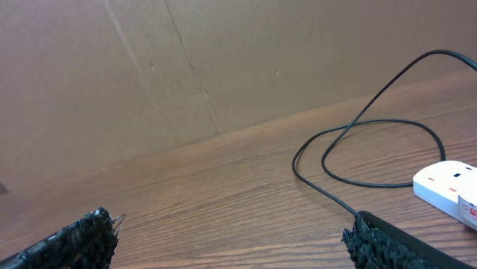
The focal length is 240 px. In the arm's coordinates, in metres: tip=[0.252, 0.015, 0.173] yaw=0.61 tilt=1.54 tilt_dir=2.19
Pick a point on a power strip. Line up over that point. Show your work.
Power strip: pixel (444, 186)
Where the gripper would land: below the image
Gap right in the image: about 0.183 m
Gap up in the image: about 0.142 m
Image right, in the arm's axes = (cos(yaw), sin(yaw)) = (cos(0.61), sin(0.61)) = (0.820, 0.573)
Image up, in the arm's axes = (-sin(yaw), cos(yaw)) = (-0.573, 0.820)
Move = gap right * image right + gap up * image up = 0.183 * (0.820, 0.573) + 0.142 * (-0.573, 0.820) = (0.069, 0.221) m
Target = tip + move = (0.252, 0.015) + (0.069, 0.221) = (0.321, 0.236) m
Length of the move = sqrt(0.069^2 + 0.221^2) = 0.232 m
Lined up already (within 0.02 m)? 0.232 >= 0.02, so no
